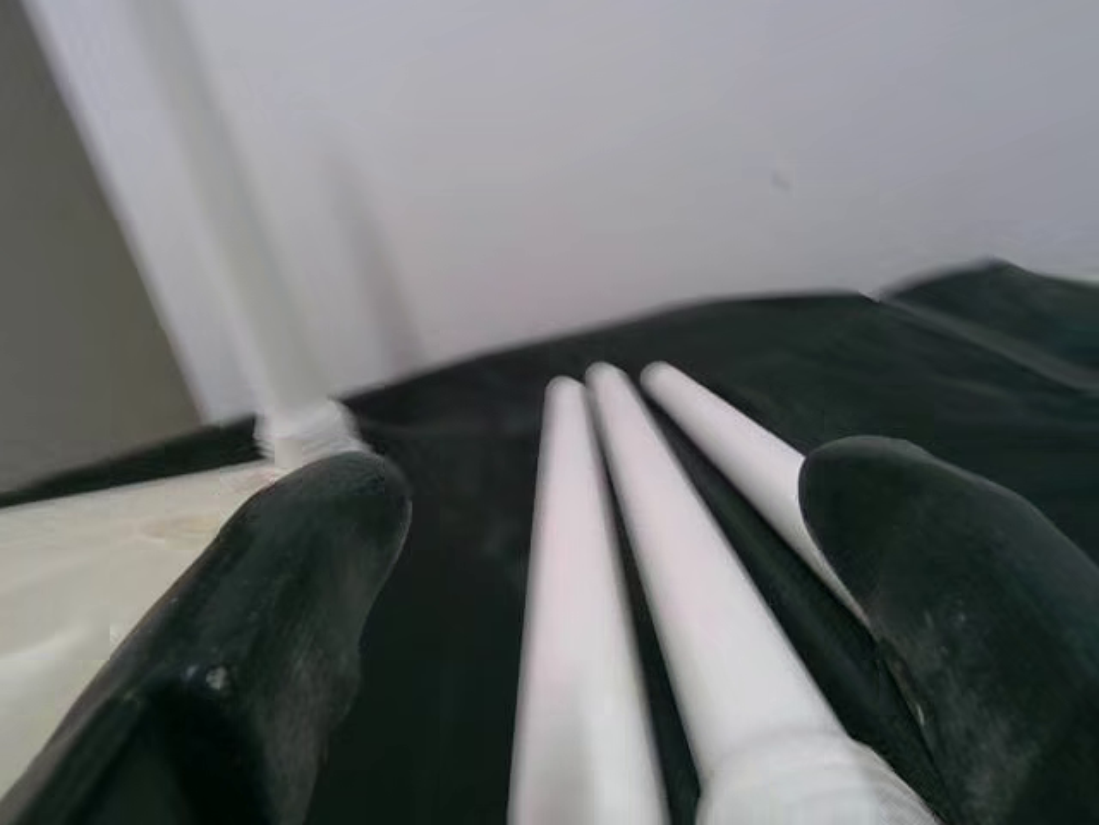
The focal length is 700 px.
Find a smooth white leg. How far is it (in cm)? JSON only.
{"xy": [761, 464], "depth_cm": 32.0}
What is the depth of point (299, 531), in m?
0.072
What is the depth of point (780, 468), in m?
0.308
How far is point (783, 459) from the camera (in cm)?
31.5
